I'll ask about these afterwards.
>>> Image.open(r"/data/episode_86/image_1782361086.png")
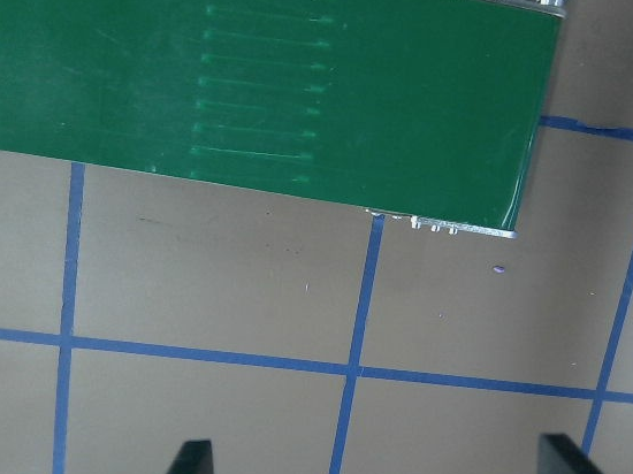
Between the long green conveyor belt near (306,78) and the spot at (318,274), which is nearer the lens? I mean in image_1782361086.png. The long green conveyor belt near (306,78)
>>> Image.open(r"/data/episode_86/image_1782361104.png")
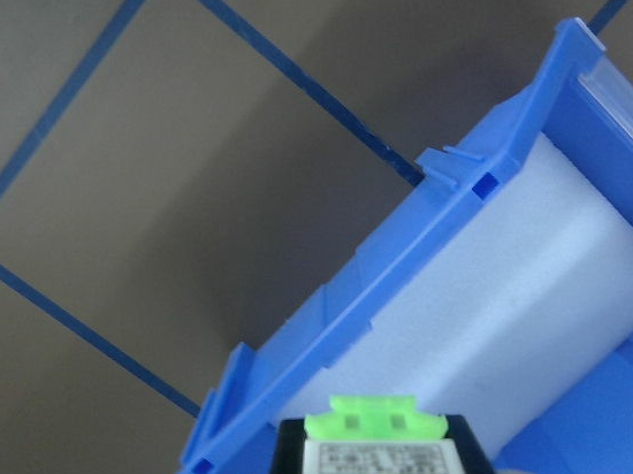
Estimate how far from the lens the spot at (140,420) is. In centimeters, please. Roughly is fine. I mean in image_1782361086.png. 47 centimetres
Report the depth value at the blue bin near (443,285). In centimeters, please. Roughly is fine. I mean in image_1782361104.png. 36 centimetres
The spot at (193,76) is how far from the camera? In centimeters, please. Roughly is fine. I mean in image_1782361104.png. 35 centimetres
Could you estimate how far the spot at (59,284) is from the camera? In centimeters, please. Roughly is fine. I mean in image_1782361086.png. 44 centimetres
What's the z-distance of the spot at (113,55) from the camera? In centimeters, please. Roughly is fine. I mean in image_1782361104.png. 35 centimetres
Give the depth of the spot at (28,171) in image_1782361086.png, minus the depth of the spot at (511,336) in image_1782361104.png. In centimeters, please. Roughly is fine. 6 centimetres
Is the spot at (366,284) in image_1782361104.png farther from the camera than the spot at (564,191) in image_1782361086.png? No
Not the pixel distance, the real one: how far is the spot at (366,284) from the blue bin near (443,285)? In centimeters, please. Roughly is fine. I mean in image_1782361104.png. 13 centimetres
